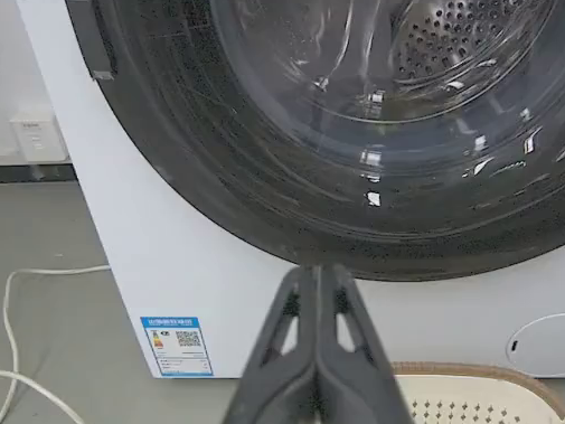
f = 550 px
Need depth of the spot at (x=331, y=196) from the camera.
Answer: 0.482 meters
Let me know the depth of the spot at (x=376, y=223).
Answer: 0.480 meters
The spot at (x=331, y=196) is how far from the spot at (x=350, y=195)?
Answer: 0.017 meters
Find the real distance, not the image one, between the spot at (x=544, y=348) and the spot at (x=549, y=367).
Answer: 0.037 meters
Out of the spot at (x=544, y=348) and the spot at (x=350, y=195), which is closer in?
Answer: the spot at (x=350, y=195)
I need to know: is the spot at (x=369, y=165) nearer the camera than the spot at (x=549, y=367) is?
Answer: yes
